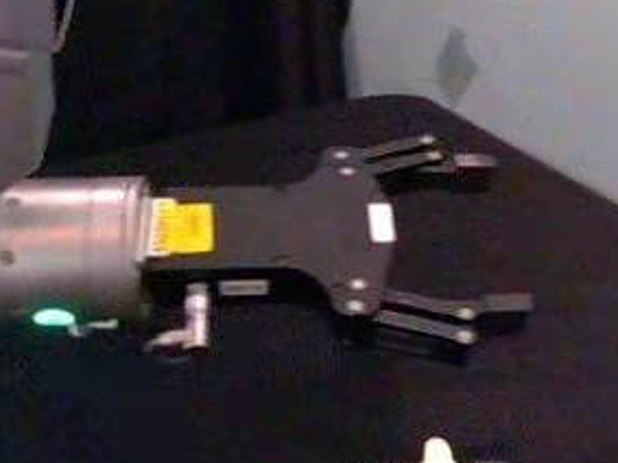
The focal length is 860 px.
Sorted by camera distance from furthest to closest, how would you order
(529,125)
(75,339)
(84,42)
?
(84,42) → (529,125) → (75,339)

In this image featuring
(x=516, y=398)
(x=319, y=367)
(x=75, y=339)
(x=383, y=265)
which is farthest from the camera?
(x=75, y=339)

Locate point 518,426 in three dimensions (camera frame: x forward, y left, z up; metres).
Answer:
(0.420, -0.104, -0.097)

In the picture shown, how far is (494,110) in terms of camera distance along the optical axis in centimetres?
73.9

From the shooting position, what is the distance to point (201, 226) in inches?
13.35

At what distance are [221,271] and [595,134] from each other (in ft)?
1.300

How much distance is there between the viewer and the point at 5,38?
0.242 m

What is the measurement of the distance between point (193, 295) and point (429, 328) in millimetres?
89

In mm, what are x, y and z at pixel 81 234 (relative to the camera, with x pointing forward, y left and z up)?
(322, 82, -1)

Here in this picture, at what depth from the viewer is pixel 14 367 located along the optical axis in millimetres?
499

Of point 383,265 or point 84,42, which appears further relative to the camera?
point 84,42

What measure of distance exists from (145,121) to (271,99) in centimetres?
13.9

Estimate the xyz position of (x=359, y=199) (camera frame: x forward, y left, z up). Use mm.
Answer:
(349, -21, 13)

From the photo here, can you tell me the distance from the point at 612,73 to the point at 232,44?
468 millimetres

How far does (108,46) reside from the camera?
0.898 m

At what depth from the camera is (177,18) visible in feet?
2.987

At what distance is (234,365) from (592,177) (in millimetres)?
321

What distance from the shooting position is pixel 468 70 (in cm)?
76.1

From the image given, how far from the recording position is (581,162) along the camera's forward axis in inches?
25.45

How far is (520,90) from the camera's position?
0.696m

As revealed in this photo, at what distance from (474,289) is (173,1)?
1.710ft

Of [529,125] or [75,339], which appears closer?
[75,339]

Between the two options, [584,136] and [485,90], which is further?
[485,90]
